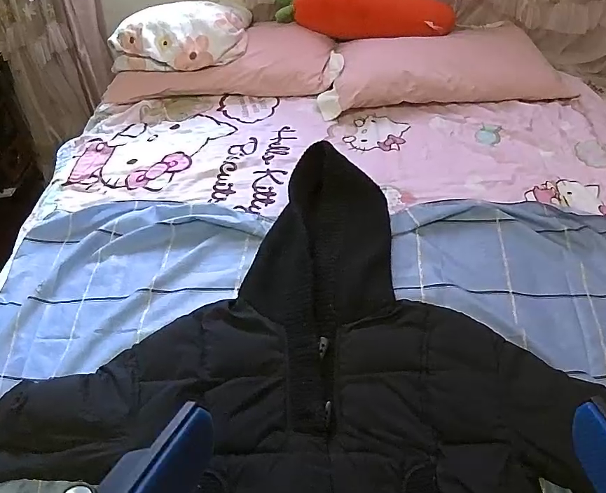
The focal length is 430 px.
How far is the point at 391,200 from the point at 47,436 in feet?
2.36

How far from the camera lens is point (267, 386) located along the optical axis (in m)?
0.56

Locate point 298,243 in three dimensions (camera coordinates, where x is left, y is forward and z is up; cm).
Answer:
(0.7, 69.0, 0.5)

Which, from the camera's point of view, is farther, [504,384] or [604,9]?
[604,9]

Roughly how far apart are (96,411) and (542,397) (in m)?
0.61

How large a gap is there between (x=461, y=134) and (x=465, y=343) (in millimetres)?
566

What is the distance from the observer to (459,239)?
0.73 metres

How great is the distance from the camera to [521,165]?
84.9cm

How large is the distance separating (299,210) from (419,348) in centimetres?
30.1

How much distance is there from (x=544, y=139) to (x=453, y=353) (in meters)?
0.66

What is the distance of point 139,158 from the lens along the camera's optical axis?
0.97 metres

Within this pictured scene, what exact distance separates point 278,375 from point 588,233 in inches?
24.54

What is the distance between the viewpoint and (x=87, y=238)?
79.3cm

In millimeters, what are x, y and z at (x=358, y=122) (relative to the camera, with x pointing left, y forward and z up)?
(-123, 990, 296)

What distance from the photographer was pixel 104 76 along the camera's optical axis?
56.52 inches

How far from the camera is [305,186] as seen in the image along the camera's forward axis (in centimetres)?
74.8

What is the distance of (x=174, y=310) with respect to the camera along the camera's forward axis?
0.68 metres

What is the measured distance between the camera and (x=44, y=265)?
0.78 m

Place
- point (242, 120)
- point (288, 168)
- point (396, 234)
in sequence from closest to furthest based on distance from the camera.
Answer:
point (396, 234) → point (288, 168) → point (242, 120)

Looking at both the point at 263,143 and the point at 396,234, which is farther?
the point at 263,143

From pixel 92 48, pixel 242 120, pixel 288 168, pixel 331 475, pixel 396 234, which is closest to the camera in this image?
pixel 331 475

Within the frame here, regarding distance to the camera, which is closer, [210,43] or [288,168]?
[288,168]

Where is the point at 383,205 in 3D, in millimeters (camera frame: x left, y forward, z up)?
(-141, 749, 74)
